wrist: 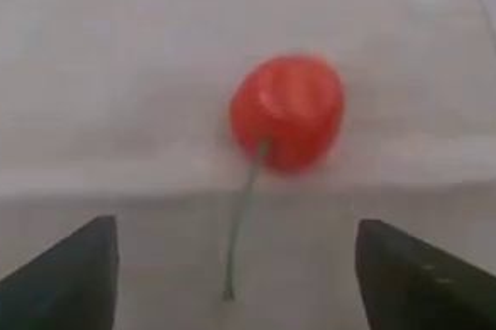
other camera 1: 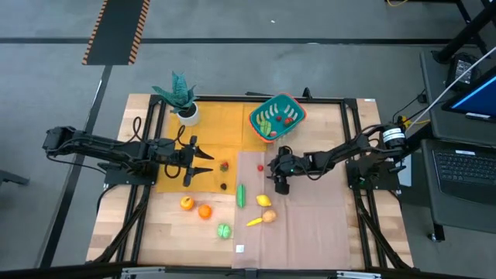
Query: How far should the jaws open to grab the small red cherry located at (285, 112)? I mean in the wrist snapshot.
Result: 1.0 inches.
